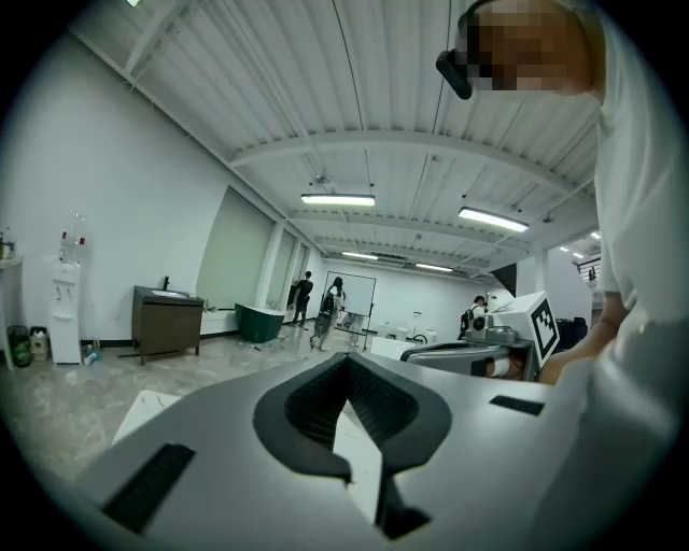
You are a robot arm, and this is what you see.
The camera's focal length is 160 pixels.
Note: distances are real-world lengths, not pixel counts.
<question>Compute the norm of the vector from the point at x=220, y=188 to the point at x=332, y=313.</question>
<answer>About 3122 mm, straight-line.</answer>
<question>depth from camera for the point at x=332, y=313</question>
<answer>Roughly 3342 mm from the viewpoint.</answer>
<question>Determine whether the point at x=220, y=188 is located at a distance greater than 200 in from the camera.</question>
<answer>No.</answer>
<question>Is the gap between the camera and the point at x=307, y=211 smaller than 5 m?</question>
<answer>Yes.</answer>
